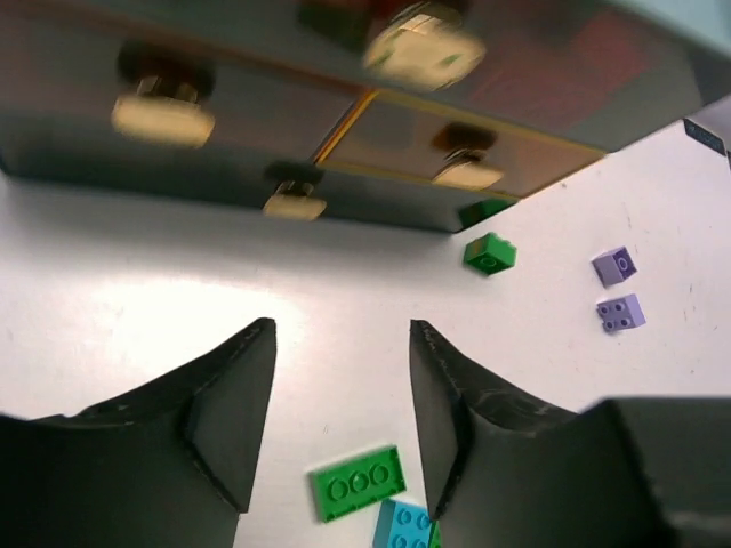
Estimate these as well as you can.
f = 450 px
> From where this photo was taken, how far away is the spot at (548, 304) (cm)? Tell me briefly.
Roughly 44.1 cm from the viewpoint.
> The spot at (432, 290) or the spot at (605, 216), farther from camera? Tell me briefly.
The more distant is the spot at (605, 216).
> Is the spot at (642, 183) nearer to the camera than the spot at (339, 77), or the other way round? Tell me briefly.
The nearer one is the spot at (339, 77).
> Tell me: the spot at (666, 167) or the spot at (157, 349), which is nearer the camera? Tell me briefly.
The nearer one is the spot at (157, 349).
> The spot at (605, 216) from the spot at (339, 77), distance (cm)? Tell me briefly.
Somewhere around 44.6 cm.
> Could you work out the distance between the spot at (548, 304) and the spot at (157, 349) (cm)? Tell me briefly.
Just about 35.4 cm.
